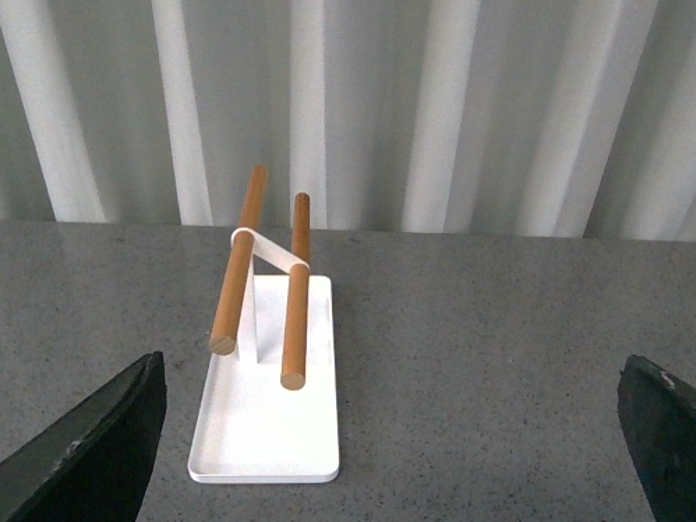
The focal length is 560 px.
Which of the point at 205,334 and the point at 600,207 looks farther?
the point at 600,207

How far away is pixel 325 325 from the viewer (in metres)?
0.531

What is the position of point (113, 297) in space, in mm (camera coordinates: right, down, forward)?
(-239, 38, 562)

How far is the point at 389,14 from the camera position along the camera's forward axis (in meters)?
0.589

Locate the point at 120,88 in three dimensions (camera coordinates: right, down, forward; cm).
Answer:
(-26.3, -20.0, 63.5)

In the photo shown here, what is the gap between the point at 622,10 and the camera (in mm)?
564

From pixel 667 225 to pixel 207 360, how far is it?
59.3 cm

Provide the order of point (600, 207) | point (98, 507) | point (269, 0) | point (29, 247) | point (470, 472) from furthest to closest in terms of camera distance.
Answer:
point (600, 207) > point (29, 247) > point (269, 0) > point (470, 472) > point (98, 507)

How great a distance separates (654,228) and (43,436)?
77.9cm

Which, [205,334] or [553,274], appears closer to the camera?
[205,334]

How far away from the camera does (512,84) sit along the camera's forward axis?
24.92 inches

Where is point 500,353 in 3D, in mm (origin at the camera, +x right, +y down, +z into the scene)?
(141, 86, 519)

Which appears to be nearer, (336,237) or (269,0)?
(269,0)

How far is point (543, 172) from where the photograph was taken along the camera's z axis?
684mm

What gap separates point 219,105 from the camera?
0.626m

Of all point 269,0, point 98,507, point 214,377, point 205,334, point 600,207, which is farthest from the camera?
point 600,207

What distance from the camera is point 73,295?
56.3cm

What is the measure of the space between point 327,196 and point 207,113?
168 millimetres

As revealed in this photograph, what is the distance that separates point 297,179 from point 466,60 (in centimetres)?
23.7

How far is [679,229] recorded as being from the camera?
72.6 centimetres

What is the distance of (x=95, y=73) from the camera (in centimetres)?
61.6

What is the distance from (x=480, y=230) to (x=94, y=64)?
0.509 metres

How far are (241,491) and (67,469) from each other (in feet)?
1.109
